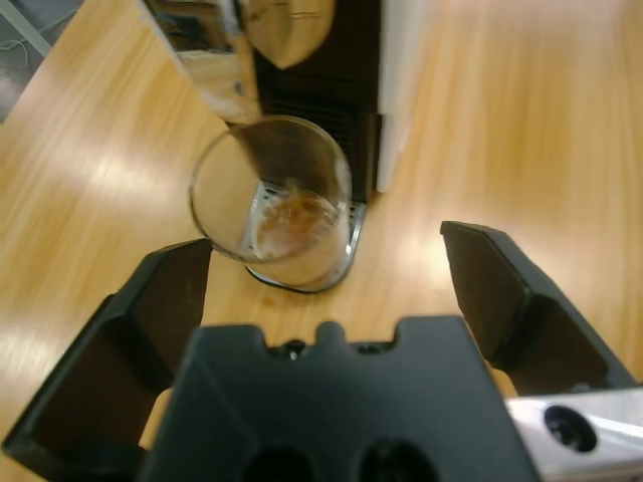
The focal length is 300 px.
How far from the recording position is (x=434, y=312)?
0.22 meters

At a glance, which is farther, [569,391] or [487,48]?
[487,48]

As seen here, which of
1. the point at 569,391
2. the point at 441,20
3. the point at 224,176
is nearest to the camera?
the point at 569,391

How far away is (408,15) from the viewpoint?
0.348 ft

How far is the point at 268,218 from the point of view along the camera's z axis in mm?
211

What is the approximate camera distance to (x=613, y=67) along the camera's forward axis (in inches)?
10.11

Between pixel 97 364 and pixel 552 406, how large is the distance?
8.9cm

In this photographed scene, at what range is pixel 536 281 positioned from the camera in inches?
2.92

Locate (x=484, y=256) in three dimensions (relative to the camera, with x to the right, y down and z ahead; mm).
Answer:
(48, -1, 92)

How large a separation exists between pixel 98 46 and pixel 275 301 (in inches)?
14.22

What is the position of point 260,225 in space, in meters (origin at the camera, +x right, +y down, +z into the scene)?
(-0.048, -0.025, 0.210)

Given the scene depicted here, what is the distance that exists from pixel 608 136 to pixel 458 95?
0.12 meters

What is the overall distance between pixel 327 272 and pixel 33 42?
173.7 cm

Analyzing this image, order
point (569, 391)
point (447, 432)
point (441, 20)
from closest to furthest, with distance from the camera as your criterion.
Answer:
point (447, 432) < point (569, 391) < point (441, 20)

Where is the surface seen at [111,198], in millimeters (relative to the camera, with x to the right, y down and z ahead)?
(-196, -56, 268)

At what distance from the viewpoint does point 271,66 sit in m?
0.12

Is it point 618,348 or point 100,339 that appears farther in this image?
point 618,348

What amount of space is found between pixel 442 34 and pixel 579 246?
230 mm

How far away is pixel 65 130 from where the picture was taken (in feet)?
0.97

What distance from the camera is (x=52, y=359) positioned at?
0.757 ft

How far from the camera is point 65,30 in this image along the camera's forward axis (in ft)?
1.12

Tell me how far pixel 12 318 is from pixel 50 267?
5.2 centimetres

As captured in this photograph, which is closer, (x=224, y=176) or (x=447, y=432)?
(x=447, y=432)
